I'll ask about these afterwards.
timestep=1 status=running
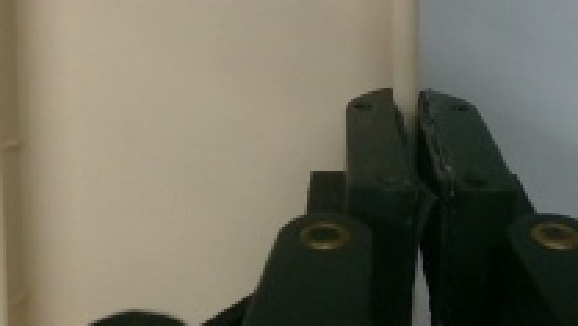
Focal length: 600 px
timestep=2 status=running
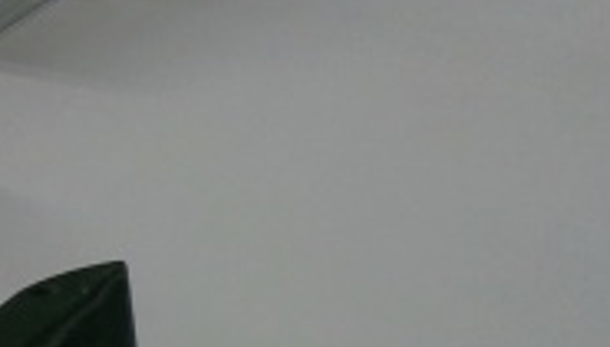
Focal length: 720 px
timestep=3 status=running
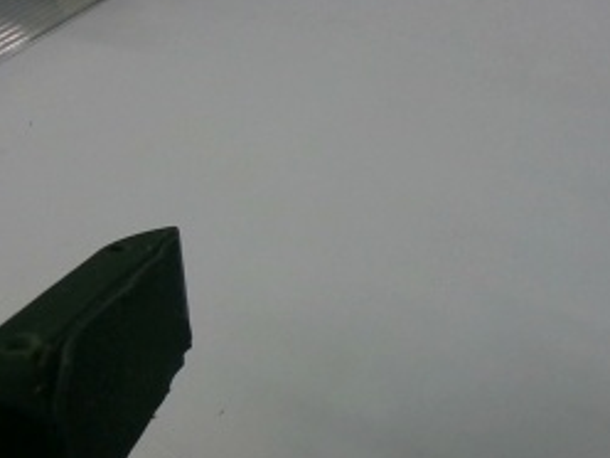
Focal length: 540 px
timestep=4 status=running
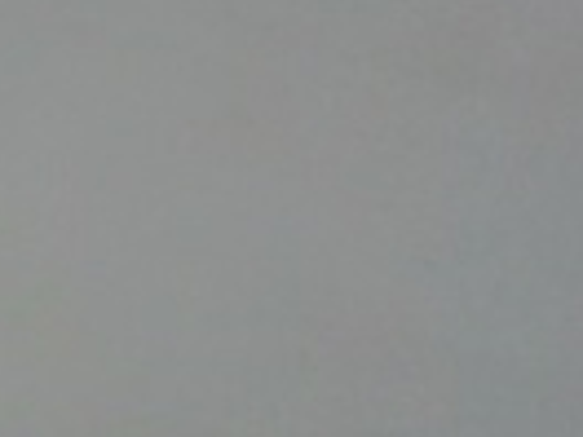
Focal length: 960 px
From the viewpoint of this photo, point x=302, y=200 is 9 inches away.
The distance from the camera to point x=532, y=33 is 11 inches.
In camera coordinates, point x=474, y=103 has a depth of 10 inches.
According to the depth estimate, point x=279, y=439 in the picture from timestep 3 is 6 inches from the camera.
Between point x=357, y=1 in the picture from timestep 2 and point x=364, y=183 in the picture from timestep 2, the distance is 5 inches.
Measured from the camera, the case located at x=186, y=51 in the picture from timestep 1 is 4 inches away.
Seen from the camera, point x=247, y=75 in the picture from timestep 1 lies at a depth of 4 inches.
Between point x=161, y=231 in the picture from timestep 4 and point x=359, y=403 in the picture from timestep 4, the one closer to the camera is point x=359, y=403 in the picture from timestep 4.
